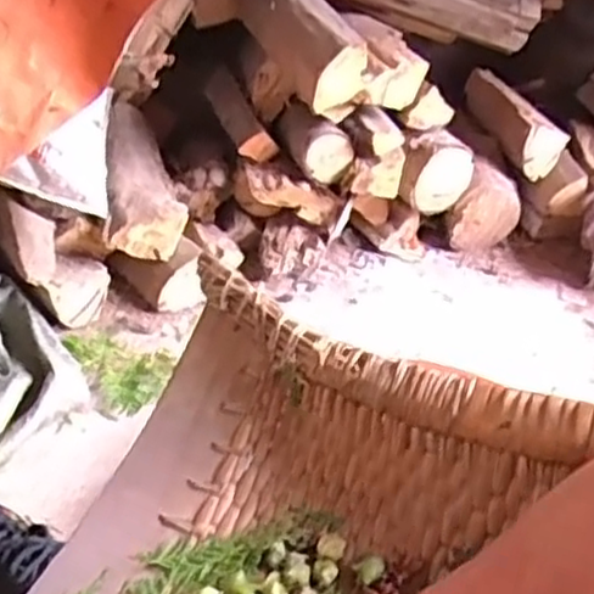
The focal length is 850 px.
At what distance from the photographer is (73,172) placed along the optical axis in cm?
93.9

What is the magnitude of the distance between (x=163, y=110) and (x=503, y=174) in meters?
0.504

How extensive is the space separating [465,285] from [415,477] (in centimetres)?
76.8

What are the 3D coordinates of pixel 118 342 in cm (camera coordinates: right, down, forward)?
(-21.7, 5.6, 104.6)

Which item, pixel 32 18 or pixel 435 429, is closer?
pixel 435 429

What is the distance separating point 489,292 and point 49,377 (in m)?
0.596

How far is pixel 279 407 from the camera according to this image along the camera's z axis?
18.98 inches

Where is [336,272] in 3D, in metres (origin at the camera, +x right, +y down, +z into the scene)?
(0.056, -0.035, 1.184)

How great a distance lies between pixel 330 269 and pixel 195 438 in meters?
0.715

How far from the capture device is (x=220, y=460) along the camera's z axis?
475mm

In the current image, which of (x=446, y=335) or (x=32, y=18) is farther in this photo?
(x=446, y=335)

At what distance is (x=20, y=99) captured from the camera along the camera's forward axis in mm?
894

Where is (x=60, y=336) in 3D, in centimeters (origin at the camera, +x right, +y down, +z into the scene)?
(-28.4, 4.8, 103.3)

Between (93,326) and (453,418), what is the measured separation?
720 mm

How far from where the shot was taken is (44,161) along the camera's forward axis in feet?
3.015

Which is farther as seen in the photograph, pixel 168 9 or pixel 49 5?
pixel 168 9

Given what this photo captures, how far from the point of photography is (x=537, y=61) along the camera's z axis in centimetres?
134.4

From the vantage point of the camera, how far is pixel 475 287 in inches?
46.54

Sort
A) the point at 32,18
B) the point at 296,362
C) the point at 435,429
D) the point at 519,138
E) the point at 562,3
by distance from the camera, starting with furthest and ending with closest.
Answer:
the point at 562,3 → the point at 519,138 → the point at 32,18 → the point at 296,362 → the point at 435,429

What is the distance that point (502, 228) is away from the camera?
1249 millimetres

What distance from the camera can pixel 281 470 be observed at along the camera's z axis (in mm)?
471

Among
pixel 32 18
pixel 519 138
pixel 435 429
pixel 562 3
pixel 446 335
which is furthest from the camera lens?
pixel 562 3

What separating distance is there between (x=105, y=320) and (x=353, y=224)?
0.381 m
